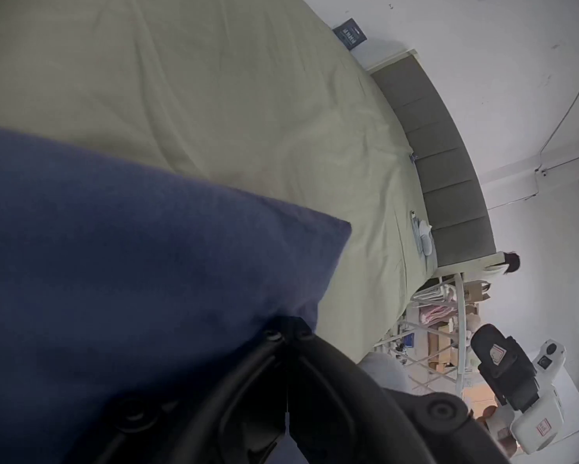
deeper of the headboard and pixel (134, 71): The headboard.
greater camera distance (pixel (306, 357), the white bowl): Not in view.
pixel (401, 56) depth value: 89.7 centimetres.
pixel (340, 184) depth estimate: 25.4 centimetres.
